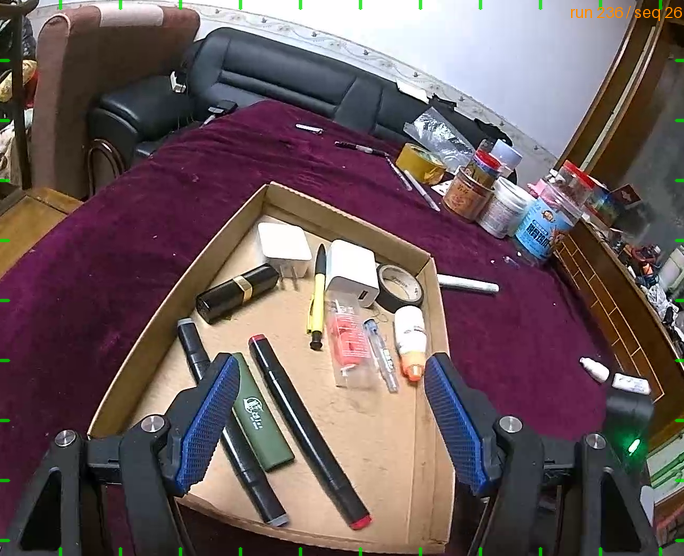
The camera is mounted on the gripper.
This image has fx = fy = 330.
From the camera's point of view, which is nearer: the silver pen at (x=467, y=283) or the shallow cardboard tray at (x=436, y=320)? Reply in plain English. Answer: The shallow cardboard tray is in front.
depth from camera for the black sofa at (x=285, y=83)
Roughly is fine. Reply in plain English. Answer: It's about 1293 mm away.
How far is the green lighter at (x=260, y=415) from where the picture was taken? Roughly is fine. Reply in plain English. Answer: Estimated at 174 mm.
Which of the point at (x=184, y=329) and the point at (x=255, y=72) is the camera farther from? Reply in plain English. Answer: The more distant is the point at (x=255, y=72).
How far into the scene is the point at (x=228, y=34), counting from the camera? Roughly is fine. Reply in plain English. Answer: Looks like 1193 mm.
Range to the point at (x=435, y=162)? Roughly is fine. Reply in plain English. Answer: Maybe 647 mm.
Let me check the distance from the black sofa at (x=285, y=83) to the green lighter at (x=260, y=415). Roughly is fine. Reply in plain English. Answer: approx 1505 mm
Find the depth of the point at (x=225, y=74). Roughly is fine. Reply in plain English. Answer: The camera is 1243 mm from the point at (x=225, y=74).
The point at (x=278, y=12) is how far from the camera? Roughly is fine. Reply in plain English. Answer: The depth is 1248 mm.
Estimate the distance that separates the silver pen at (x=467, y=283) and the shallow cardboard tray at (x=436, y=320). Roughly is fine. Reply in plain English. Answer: It's about 141 mm.
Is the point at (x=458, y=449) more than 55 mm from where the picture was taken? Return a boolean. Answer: True
